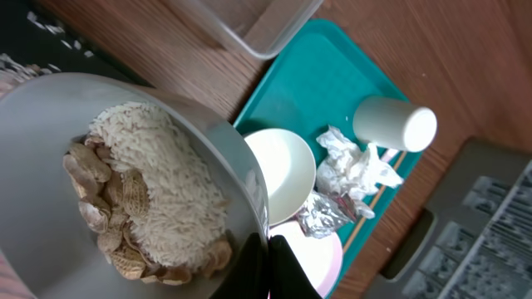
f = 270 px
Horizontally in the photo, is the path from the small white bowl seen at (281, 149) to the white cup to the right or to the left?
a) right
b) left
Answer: a
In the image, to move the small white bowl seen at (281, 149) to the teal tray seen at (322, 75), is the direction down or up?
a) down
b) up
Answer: b
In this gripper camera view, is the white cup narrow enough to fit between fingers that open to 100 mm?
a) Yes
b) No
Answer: a
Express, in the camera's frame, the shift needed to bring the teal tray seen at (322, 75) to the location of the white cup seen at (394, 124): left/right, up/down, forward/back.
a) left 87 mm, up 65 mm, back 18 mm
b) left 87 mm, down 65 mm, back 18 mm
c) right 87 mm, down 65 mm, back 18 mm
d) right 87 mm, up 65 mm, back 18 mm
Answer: c
